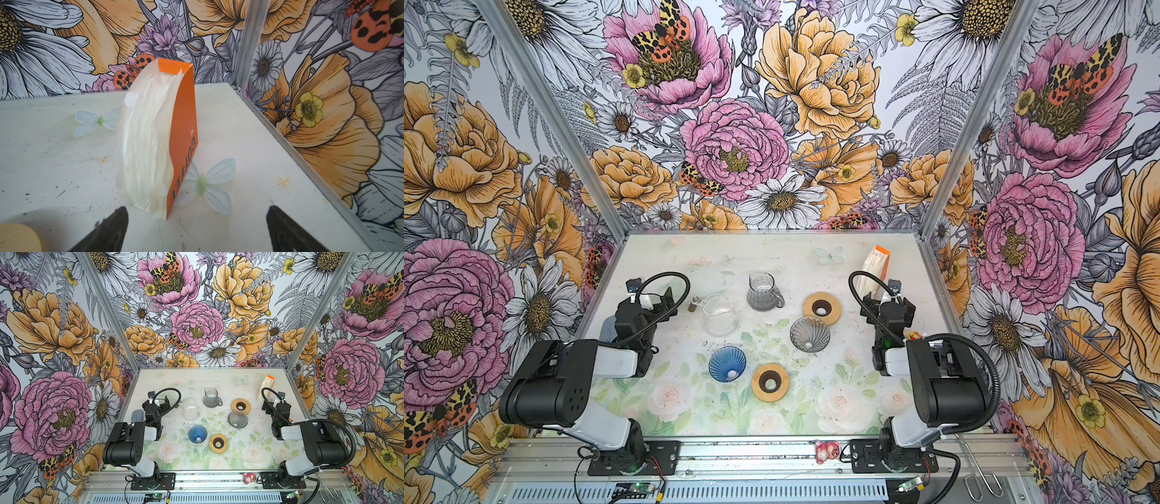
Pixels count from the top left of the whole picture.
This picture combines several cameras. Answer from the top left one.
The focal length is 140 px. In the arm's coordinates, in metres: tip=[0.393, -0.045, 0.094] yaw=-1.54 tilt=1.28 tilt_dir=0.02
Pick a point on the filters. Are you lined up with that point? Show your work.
Filters: at (144, 140)
Spot straight below the gripper: (193, 245)
Error right in the image ≈ -0.053 m
Error up in the image ≈ 0.067 m
Image right, in the arm's axes = (cos(yaw), sin(yaw)) = (cos(-1.54), sin(-1.54)) = (0.031, -1.000)
Image up, in the arm's axes = (-sin(yaw), cos(yaw)) = (1.000, 0.031)
Move = error right × image right + error up × image up = -0.053 × (0.031, -1.000) + 0.067 × (1.000, 0.031) = (0.065, 0.055) m
Target = tip + move = (0.393, -0.045) + (0.065, 0.055) = (0.458, 0.010) m
Distance to move = √(0.065² + 0.055²) = 0.085 m
Lined up (within 0.02 m)? 0.085 ≥ 0.02, so no
